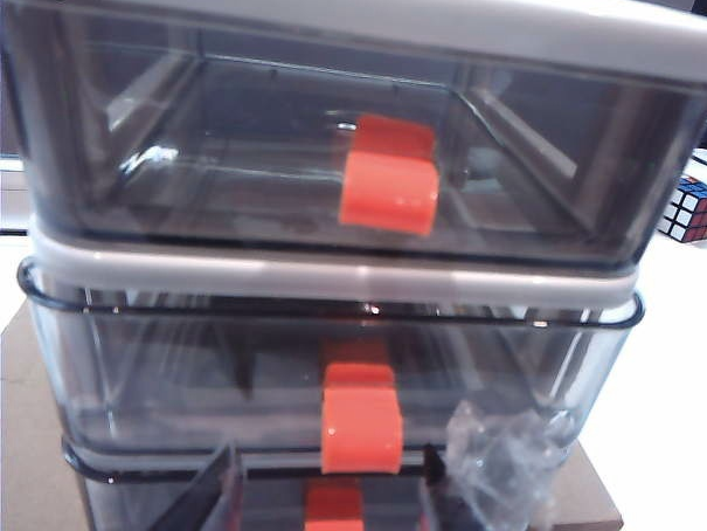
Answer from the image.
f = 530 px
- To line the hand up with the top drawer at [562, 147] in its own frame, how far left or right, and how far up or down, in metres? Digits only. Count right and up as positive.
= (0.046, 0.044)
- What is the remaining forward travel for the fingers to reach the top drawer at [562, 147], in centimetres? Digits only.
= 4.4
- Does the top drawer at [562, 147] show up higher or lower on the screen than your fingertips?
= higher
